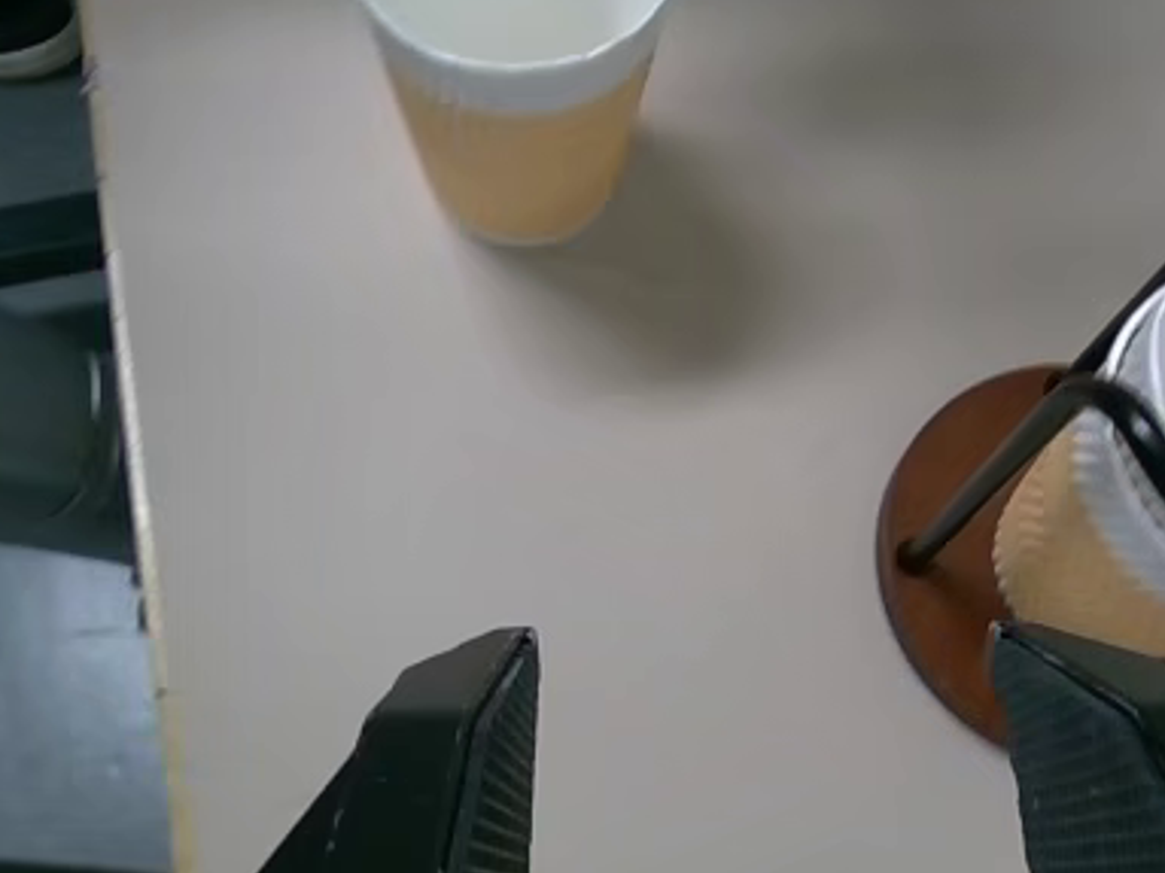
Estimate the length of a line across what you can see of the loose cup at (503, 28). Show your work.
Actual span ~ 6.0 cm
Endpoints: (372, 28), (661, 28)
Span in pixels = 661 - 372 = 289 px
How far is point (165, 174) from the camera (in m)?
0.329
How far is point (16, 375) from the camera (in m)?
0.496
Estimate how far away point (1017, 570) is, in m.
0.295
